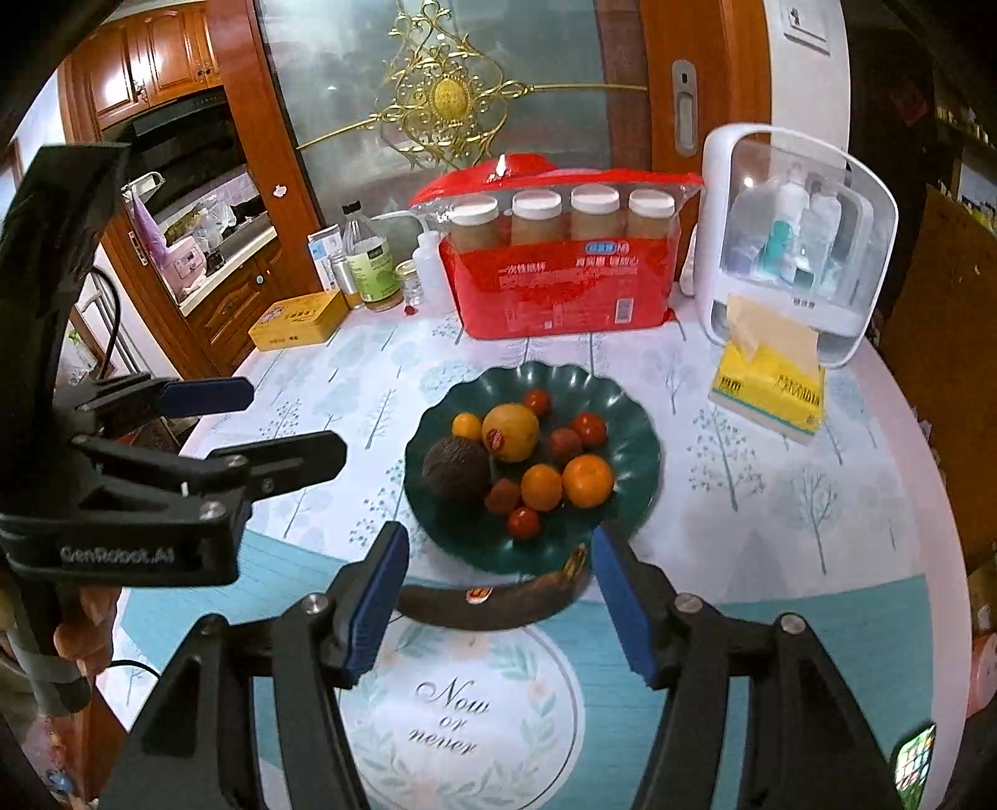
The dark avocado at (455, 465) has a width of 0.06 m.
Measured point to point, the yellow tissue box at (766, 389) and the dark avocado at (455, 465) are 0.32 m apart.
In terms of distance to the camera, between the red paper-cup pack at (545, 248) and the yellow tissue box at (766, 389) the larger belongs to the red paper-cup pack.
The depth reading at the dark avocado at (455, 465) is 0.31 m.
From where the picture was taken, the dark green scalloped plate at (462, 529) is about 0.32 m away.
